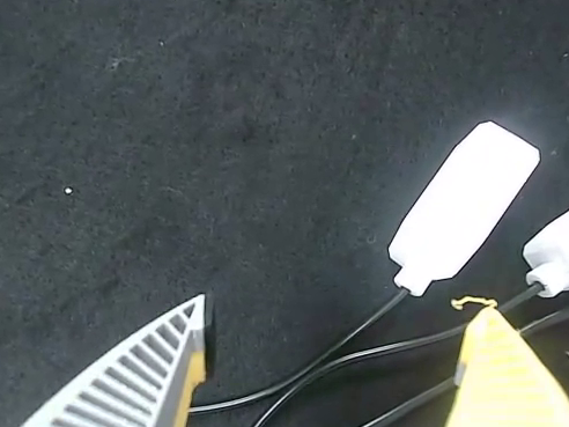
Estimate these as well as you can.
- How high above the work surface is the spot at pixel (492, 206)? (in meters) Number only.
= 0.027
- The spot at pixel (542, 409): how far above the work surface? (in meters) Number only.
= 0.101
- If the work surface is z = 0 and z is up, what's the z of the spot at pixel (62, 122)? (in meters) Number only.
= 0.000
